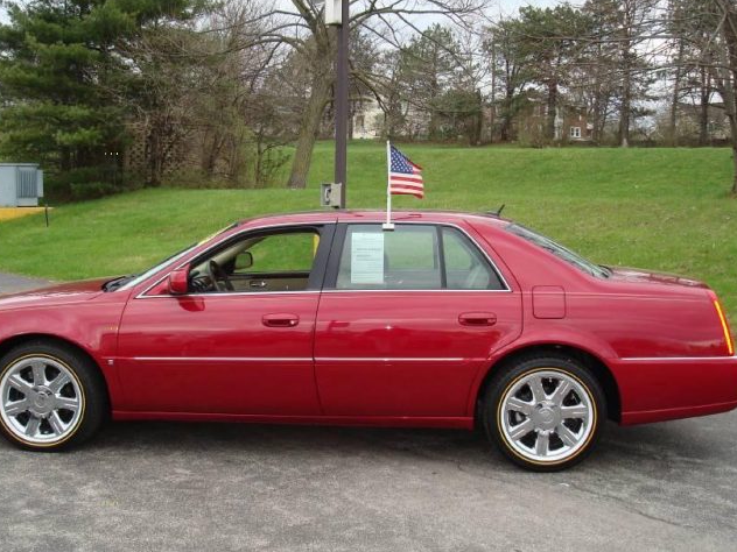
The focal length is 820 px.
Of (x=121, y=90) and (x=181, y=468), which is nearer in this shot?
(x=181, y=468)

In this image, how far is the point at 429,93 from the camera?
2441 cm

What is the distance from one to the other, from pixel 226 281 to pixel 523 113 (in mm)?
51726

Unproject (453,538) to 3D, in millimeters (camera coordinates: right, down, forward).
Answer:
(392, 1224, 3844)

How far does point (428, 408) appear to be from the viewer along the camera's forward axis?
15.7ft

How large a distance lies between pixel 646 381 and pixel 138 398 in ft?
9.75

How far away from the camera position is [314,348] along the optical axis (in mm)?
4757

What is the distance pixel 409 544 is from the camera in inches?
149

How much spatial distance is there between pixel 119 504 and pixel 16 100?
2706 cm

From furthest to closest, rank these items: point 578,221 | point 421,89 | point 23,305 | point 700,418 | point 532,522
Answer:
1. point 421,89
2. point 578,221
3. point 700,418
4. point 23,305
5. point 532,522

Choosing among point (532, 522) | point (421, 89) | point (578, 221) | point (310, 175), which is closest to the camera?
point (532, 522)

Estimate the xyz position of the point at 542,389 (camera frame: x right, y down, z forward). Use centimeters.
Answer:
(100, 65, 475)

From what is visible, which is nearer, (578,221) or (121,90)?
(578,221)

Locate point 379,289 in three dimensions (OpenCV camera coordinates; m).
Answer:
(0.07, 0.08, 4.89)

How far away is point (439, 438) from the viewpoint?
5437mm

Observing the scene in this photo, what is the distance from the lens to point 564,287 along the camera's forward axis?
4.80 metres

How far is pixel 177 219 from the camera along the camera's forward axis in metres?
20.5

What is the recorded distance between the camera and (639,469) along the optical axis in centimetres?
486

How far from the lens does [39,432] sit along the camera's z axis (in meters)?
4.98

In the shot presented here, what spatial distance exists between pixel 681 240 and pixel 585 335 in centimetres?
885

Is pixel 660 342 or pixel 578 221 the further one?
pixel 578 221

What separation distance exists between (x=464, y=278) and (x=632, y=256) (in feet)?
26.3

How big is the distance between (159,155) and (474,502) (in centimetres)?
2623
